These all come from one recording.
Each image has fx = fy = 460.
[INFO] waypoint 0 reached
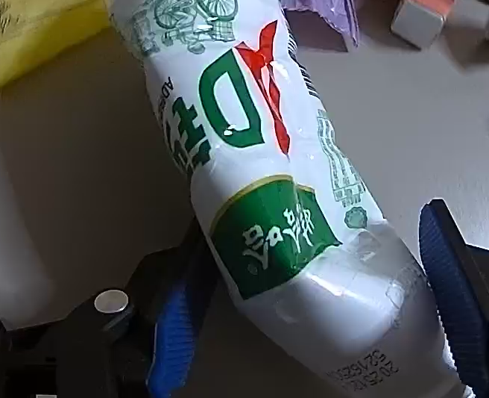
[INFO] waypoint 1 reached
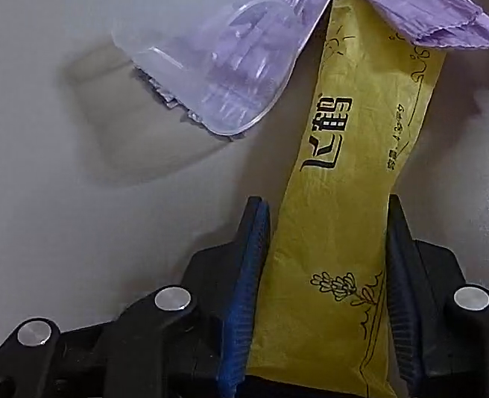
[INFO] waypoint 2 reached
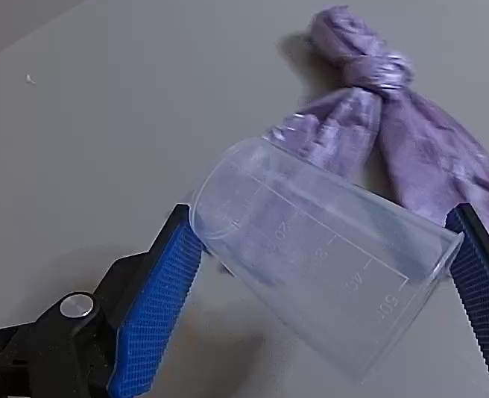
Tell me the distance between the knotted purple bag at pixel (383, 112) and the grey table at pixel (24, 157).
17.1 cm.

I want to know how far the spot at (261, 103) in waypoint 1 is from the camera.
15.5 cm.

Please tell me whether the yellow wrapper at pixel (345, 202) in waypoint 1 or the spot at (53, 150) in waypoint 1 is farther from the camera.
The spot at (53, 150) in waypoint 1.

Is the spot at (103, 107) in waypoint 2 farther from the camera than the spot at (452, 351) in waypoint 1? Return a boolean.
True

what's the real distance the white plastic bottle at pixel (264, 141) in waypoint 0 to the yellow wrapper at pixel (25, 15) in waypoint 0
8.8 cm.

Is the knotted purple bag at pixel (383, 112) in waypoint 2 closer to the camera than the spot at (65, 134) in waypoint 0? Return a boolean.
False

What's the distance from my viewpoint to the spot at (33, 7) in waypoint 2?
24.5 cm.

